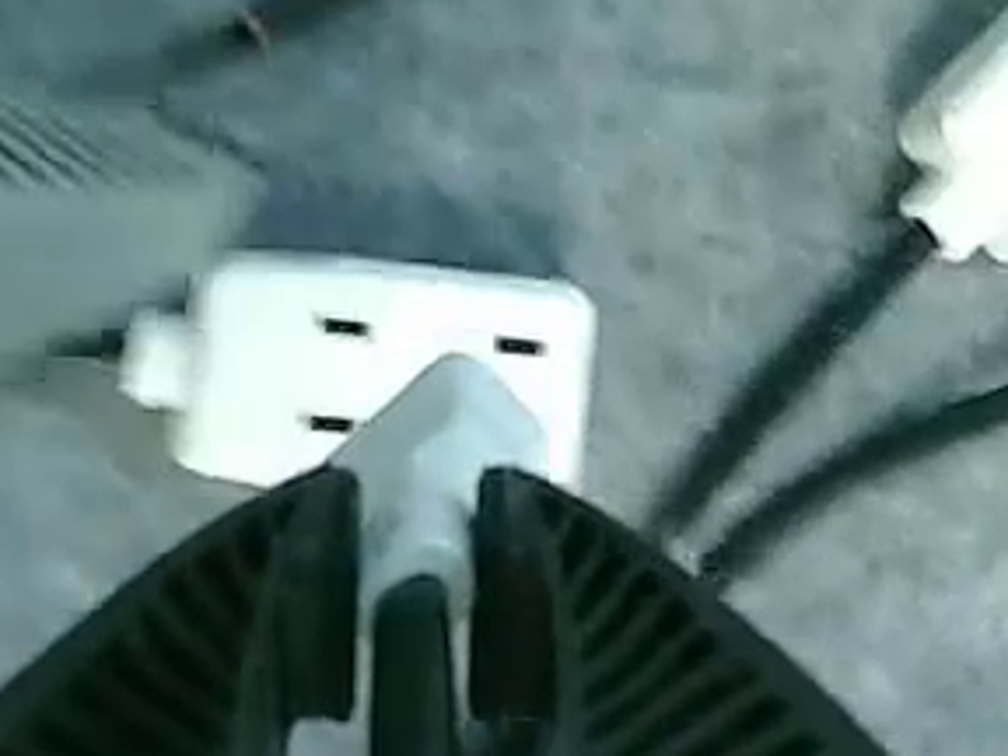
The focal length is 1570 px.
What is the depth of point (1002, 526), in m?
0.23
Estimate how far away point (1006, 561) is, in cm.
23.1
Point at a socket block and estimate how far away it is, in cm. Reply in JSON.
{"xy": [292, 362], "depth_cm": 19.8}
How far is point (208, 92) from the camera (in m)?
0.22
